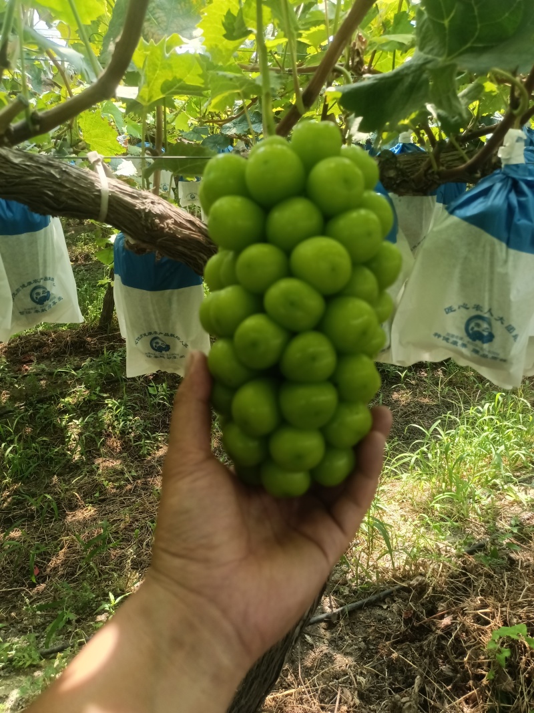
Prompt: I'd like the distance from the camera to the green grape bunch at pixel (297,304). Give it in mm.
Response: I'd say 348 millimeters.

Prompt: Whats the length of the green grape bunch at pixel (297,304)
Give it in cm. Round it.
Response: It comes to about 20 centimeters.

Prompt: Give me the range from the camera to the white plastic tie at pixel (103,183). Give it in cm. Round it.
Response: Roughly 61 centimeters from the viewpoint.

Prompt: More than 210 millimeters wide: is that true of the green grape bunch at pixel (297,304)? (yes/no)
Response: No.

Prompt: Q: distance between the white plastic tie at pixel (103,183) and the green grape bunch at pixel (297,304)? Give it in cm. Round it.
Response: roughly 34 centimeters

